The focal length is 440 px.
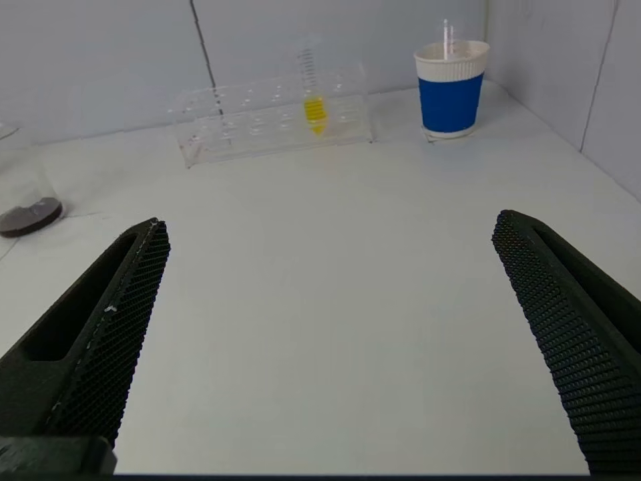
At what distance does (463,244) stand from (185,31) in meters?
0.50

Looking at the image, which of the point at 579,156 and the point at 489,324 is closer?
the point at 489,324

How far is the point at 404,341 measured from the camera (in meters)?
0.28

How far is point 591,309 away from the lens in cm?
8.5

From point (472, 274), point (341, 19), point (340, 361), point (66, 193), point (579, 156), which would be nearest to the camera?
point (340, 361)

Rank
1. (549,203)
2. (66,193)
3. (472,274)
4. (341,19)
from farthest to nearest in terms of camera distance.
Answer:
(341,19) → (66,193) → (549,203) → (472,274)

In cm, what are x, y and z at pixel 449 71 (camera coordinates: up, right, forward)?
(17.4, 13.2, 45.7)

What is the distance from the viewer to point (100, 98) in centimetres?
66.3

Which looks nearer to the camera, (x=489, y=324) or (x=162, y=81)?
(x=489, y=324)

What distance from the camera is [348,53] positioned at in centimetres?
64.2

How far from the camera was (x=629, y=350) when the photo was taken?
7.6 cm

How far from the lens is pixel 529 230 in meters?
0.11

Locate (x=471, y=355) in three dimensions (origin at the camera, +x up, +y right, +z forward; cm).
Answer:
(-7.0, 9.1, 26.7)

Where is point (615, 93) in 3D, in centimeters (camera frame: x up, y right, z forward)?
(12.7, 25.4, 38.7)

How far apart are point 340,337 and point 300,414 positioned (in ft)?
0.20

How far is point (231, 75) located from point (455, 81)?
0.34 metres

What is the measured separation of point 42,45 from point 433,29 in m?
0.57

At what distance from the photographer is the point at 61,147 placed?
673 millimetres

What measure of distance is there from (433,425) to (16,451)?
0.709 ft

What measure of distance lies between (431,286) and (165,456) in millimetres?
207

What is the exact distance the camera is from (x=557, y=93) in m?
0.48

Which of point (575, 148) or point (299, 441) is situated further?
point (575, 148)

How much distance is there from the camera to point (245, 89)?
664 mm
